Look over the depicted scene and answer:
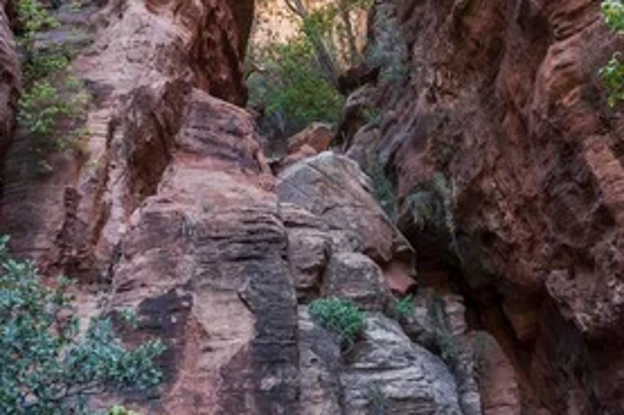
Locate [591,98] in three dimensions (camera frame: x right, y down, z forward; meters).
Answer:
(4.10, -1.61, 10.44)

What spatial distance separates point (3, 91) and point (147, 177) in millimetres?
2761

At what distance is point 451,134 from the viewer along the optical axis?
15.4m

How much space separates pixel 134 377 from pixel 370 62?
1743cm

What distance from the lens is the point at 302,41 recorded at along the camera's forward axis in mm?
27159

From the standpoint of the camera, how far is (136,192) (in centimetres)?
1231

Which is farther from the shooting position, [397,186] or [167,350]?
[397,186]

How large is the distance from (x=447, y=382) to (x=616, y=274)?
4.36 m

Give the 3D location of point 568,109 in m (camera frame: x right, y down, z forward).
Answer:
(3.91, -1.50, 10.83)

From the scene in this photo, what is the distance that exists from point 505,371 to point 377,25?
11383 mm

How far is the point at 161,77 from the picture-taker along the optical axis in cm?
1357

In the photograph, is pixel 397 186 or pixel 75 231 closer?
pixel 75 231

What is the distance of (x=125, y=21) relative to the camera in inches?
561

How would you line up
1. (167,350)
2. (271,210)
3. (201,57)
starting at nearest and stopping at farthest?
(167,350) → (271,210) → (201,57)

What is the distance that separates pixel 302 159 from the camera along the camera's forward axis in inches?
745

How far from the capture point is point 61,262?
35.7 feet

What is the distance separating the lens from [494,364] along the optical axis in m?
15.6

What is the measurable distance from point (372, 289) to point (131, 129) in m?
5.37

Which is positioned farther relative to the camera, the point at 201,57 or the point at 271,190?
the point at 201,57

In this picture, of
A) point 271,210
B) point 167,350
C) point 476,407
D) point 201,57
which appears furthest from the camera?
point 201,57

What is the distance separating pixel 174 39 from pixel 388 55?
7.48m

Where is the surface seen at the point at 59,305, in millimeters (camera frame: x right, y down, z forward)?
(-2016, 771, 5927)

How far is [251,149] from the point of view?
1470 cm
